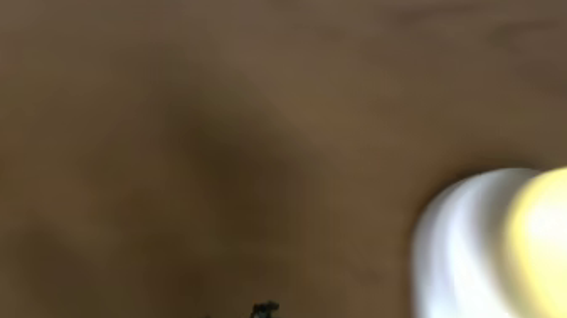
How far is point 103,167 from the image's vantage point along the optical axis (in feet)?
1.23

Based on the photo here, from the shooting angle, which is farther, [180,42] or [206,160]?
[180,42]

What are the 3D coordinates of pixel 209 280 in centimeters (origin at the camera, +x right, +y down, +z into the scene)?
(-4.9, 7.9, 35.5)

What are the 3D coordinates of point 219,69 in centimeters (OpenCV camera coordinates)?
(-5.2, -7.1, 43.7)

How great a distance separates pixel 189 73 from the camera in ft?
1.41

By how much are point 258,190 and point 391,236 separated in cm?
10.1

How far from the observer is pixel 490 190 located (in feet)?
1.27

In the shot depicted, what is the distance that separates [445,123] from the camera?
459 millimetres

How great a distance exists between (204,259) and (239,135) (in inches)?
3.98

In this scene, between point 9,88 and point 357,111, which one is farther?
point 357,111

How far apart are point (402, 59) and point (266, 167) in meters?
0.17

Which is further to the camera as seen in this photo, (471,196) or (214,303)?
(471,196)

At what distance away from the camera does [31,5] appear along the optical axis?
42.8cm

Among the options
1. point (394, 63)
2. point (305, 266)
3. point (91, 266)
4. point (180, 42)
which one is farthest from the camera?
point (394, 63)

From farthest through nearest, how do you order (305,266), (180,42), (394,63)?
(394,63)
(180,42)
(305,266)

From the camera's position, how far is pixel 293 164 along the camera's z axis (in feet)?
1.34

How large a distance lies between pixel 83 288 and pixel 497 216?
0.27 m

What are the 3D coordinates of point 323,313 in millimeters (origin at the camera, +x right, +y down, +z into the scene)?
(26, 101, 361)

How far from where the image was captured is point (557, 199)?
1.169 ft

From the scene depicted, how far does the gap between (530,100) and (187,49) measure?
0.30 meters

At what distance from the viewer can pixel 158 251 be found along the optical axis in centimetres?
35.6

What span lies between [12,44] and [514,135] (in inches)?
16.18

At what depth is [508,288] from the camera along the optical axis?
0.33 m
